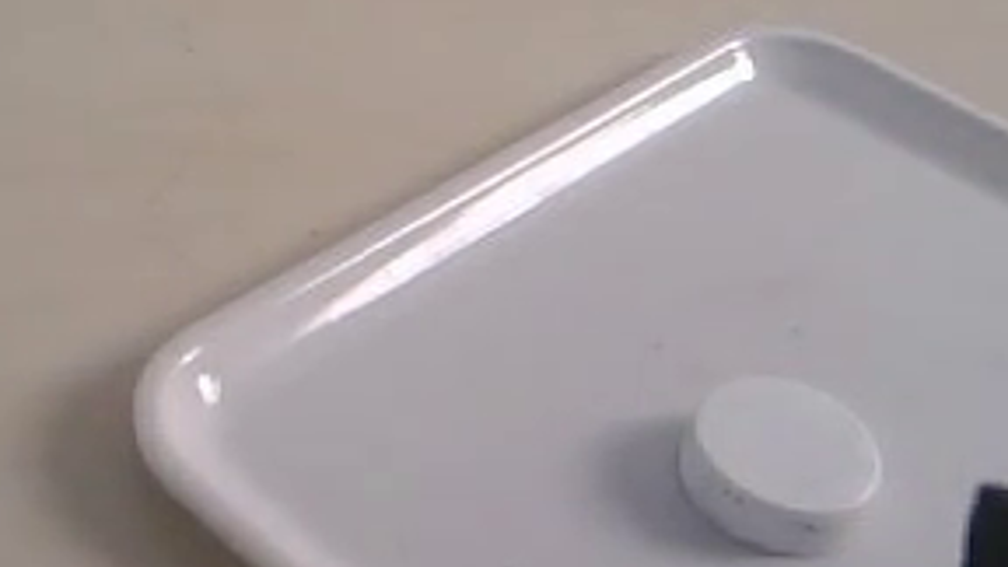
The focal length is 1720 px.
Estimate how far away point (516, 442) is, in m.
0.374
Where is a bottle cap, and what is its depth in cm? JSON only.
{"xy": [782, 463], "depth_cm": 35.7}
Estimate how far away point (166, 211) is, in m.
0.430
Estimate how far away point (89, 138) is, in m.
0.453
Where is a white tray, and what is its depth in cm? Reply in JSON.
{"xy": [995, 274], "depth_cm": 43.9}
